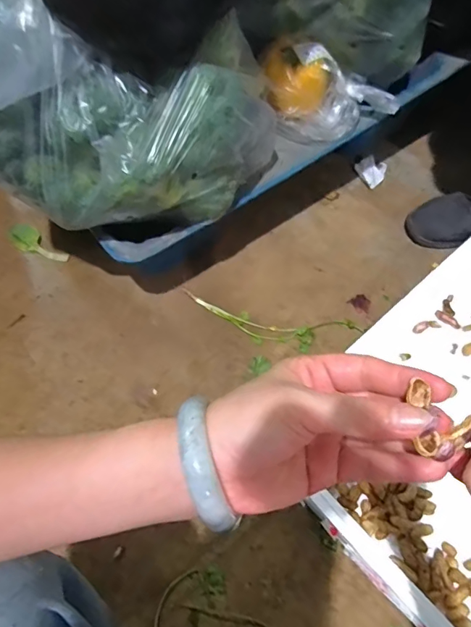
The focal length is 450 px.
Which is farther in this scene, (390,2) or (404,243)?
(404,243)

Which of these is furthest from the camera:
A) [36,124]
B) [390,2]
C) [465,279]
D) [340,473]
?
[465,279]

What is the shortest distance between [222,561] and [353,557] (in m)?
0.168

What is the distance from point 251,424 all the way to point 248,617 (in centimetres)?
47.2

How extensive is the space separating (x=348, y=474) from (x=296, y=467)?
0.028 m

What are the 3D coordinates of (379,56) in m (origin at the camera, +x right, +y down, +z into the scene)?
(0.224, -0.400, 0.695)

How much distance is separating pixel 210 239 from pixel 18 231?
365 millimetres

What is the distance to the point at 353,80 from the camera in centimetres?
70.7

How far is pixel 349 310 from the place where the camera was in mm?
750

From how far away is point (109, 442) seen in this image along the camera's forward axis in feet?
0.752

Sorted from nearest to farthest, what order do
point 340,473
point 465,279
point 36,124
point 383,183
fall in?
point 340,473 → point 36,124 → point 465,279 → point 383,183

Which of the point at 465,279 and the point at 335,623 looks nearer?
the point at 335,623

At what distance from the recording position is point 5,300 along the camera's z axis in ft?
2.464

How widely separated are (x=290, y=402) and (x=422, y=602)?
18.28 inches

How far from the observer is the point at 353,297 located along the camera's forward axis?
76.2 centimetres

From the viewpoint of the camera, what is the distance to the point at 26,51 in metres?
0.508

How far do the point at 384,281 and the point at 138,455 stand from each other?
2.118ft

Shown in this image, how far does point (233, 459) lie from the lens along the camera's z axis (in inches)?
8.51

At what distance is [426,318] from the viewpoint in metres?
0.713

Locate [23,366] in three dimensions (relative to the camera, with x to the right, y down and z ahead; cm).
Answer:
(-33.1, 8.3, 69.8)

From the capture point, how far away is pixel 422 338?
70.4 centimetres

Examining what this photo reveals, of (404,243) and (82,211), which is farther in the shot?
(404,243)

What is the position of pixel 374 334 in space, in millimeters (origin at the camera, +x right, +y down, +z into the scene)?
(212, 32, 683)
